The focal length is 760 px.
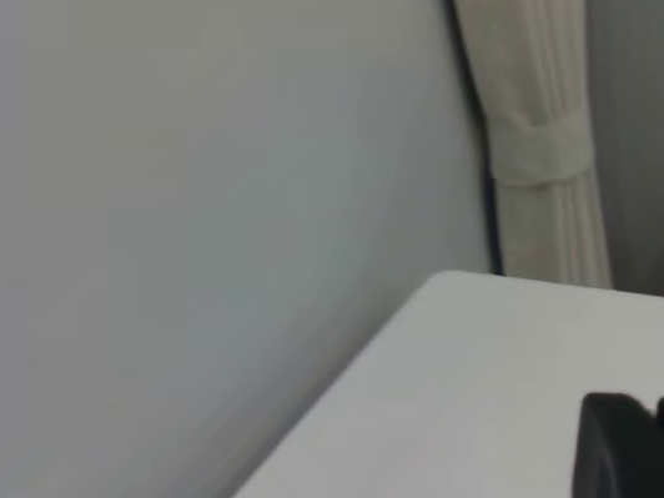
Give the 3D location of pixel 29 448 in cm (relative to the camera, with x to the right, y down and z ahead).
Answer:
(-24.0, 15.9, 61.5)

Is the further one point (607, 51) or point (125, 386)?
point (607, 51)

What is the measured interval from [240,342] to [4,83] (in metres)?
0.36

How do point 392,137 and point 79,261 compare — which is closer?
point 79,261

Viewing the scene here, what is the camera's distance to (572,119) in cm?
115.4

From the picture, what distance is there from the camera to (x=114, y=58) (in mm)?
637

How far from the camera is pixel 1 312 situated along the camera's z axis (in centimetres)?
58.2

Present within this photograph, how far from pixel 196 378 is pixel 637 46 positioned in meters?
0.97

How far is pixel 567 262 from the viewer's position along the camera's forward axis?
127.9 cm

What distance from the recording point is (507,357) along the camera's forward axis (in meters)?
0.87

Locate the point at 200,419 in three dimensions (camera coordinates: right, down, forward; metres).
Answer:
(-0.133, 0.173, 0.773)

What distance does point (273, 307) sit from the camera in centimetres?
84.8

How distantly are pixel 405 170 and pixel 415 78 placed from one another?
0.403ft

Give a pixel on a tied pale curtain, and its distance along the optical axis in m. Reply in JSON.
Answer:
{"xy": [547, 132], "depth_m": 1.148}

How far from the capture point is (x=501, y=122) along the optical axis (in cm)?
117.2

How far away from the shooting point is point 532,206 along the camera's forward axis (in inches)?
49.13

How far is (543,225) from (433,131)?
0.938ft

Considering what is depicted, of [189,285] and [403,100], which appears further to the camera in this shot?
[403,100]
